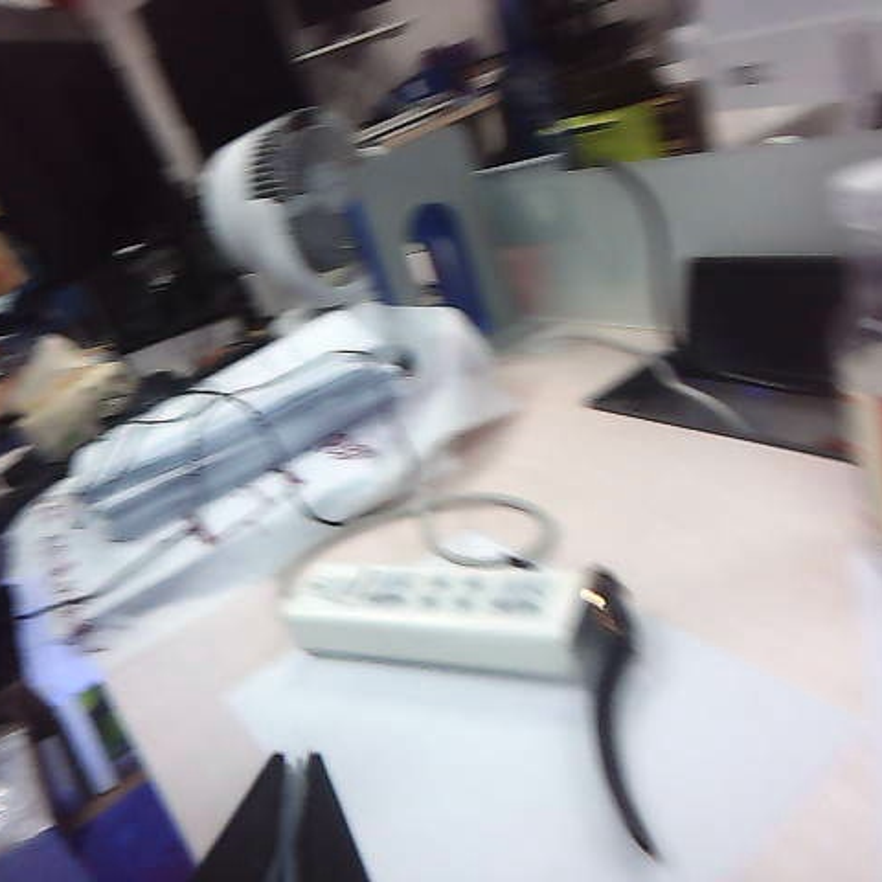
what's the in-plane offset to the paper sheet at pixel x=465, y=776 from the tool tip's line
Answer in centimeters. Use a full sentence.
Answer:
Getting the TCP in line with the paper sheet at pixel x=465, y=776 takes 5.1 centimeters right and 27.9 centimeters down.
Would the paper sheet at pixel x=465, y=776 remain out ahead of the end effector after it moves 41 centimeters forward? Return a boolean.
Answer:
False
